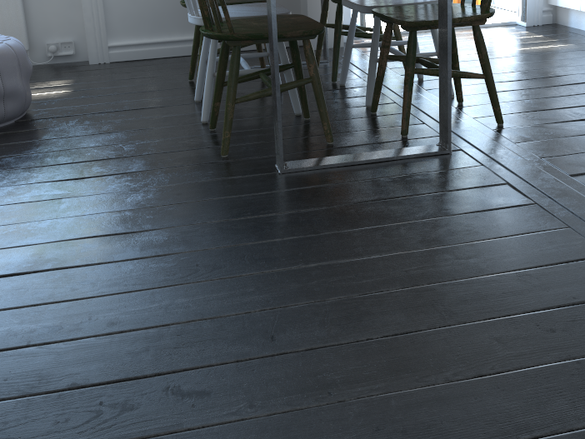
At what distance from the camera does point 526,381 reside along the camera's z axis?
140 cm

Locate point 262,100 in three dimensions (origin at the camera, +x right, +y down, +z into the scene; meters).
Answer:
(-0.14, -0.55, 3.39)

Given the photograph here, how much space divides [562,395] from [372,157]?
4.28 ft

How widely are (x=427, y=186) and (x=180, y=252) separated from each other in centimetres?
81

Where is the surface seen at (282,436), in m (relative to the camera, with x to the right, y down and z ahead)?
(-0.02, 0.36, 1.30)

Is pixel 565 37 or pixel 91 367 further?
pixel 565 37

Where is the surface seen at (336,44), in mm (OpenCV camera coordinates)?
(219, -868, 3581)

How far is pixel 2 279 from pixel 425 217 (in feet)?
3.68

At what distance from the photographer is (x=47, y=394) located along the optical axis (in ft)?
4.73

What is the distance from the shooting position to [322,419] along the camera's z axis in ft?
4.38

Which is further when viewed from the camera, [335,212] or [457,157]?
[457,157]

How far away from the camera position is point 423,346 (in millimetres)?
1515

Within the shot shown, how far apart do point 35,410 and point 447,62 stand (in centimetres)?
167

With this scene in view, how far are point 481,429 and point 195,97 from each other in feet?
7.98

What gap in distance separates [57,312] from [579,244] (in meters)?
1.27

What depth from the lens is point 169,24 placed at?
14.6 ft

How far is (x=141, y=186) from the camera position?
244 centimetres

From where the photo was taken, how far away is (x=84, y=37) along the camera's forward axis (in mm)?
4475

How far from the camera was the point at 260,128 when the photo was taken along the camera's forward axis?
9.74 ft

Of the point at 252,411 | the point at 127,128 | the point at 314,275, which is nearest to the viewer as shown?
the point at 252,411

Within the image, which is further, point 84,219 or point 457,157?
point 457,157

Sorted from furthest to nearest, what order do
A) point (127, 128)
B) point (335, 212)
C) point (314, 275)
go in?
point (127, 128)
point (335, 212)
point (314, 275)

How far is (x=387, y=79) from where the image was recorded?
11.9 feet
